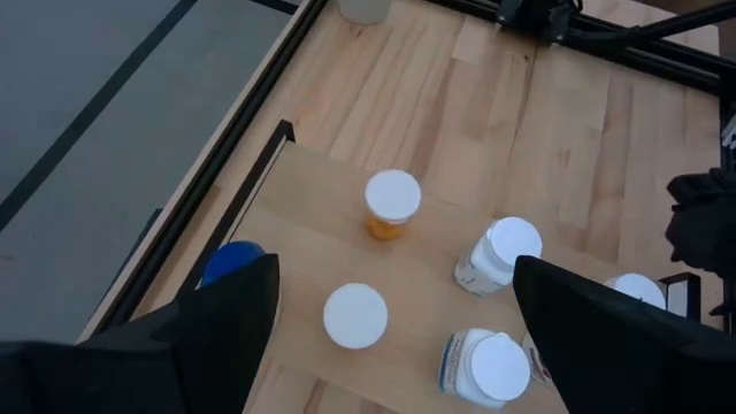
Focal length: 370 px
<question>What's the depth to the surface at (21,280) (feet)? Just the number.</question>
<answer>4.0</answer>
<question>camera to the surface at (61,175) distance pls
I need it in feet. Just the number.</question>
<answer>4.6</answer>
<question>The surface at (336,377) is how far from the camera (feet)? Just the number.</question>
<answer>1.0</answer>
